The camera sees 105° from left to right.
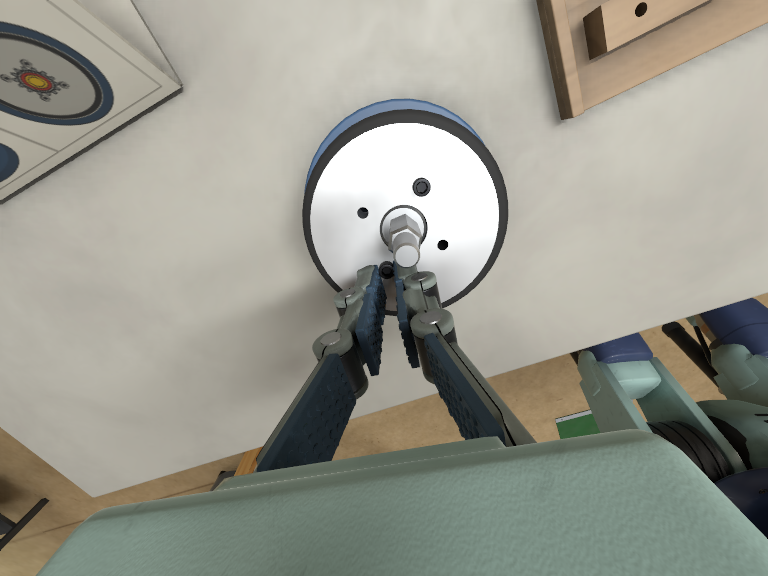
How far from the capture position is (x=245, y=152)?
231 mm

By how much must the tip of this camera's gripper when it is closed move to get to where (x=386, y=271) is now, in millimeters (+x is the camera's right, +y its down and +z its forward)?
(-2, -13, 14)

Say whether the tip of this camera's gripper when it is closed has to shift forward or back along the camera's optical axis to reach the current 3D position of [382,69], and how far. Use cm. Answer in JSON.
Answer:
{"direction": "forward", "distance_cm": 3.7}

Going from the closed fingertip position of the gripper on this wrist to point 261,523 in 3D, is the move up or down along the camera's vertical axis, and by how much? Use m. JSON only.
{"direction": "down", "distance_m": 0.030}

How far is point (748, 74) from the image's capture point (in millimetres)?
203

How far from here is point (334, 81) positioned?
0.692 feet

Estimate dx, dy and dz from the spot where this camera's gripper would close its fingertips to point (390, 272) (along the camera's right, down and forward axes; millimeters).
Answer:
(1, -12, 12)

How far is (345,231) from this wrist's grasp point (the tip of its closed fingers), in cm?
4.6

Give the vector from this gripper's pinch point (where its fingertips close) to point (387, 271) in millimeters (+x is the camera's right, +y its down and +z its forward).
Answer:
(-1, -13, 14)

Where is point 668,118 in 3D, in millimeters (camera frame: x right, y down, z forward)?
(205, -122, 215)

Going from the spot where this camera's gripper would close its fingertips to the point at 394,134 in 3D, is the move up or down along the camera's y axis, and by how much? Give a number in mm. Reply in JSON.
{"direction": "up", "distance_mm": 84}

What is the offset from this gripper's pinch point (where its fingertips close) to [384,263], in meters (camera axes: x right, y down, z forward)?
(-0.003, -0.018, 0.010)

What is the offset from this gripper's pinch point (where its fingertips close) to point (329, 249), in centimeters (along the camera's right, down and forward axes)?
(-3.7, -2.7, 1.5)

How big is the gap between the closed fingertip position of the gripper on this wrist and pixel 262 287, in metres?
0.16

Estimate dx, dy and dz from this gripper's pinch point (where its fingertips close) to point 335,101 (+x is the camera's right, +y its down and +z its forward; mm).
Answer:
(-38, -138, 46)

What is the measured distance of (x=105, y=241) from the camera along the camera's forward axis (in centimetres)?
26.4

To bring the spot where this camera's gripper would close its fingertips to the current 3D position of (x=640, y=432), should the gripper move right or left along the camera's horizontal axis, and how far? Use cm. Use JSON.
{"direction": "right", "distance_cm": 3.1}
